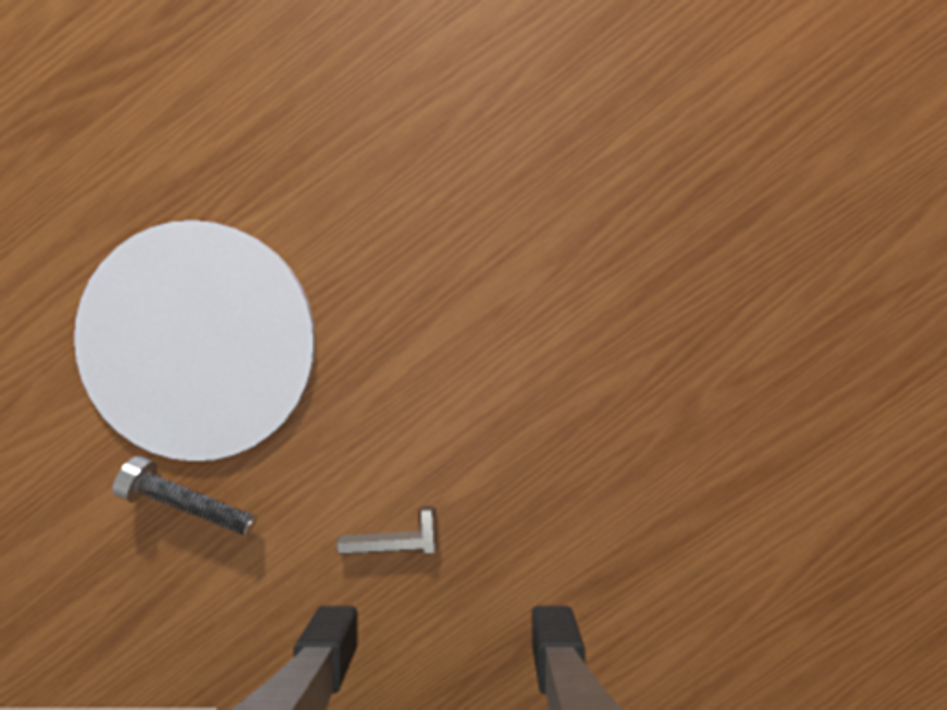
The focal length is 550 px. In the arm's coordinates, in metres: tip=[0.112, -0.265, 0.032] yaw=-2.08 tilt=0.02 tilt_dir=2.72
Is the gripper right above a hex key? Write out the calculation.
Hex key: pixel (396, 540)
Where the gripper would land: (456, 533)
Offset right in the image ≈ -0.021 m
Offset up in the image ≈ -0.001 m
Image right, in the arm's axes = (cos(yaw), sin(yaw)) = (cos(-2.08), sin(-2.08)) = (-0.487, -0.873)
Image up, in the arm's axes = (-sin(yaw), cos(yaw)) = (0.873, -0.487)
Move = offset right × image right + offset up × image up = -0.021 × (-0.487, -0.873) + (-0.001) × (0.873, -0.487) = (0.009, 0.019) m
Target = tip + move = (0.112, -0.265) + (0.009, 0.019) = (0.121, -0.246) m
Length of the move = √(0.009² + 0.019²) = 0.021 m
Lined up (within 0.02 m)? 0.021 ≥ 0.02, so no
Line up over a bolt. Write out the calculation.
Bolt: pixel (178, 496)
Where the gripper would land: (456, 533)
Offset right in the image ≈ -0.095 m
Offset up in the image ≈ 0.017 m
Image right, in the arm's axes = (cos(yaw), sin(yaw)) = (cos(-2.08), sin(-2.08)) = (-0.487, -0.873)
Image up, in the arm's axes = (-sin(yaw), cos(yaw)) = (0.873, -0.487)
Move = offset right × image right + offset up × image up = -0.095 × (-0.487, -0.873) + 0.017 × (0.873, -0.487) = (0.061, 0.075) m
Target = tip + move = (0.112, -0.265) + (0.061, 0.075) = (0.173, -0.190) m
Length of the move = √(0.061² + 0.075²) = 0.097 m
Lined up before the move (within 0.02 m)? 0.097 ≥ 0.02, so no
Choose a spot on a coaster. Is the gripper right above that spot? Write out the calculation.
Coaster: pixel (195, 341)
Where the gripper would land: (456, 533)
Offset right in the image ≈ -0.092 m
Offset up in the image ≈ 0.070 m
Image right, in the arm's axes = (cos(yaw), sin(yaw)) = (cos(-2.08), sin(-2.08)) = (-0.487, -0.873)
Image up, in the arm's axes = (-sin(yaw), cos(yaw)) = (0.873, -0.487)
Move = offset right × image right + offset up × image up = -0.092 × (-0.487, -0.873) + 0.070 × (0.873, -0.487) = (0.106, 0.046) m
Target = tip + move = (0.112, -0.265) + (0.106, 0.046) = (0.218, -0.219) m
Length of the move = √(0.106² + 0.046²) = 0.116 m
Lined up (within 0.02 m)? 0.116 ≥ 0.02, so no
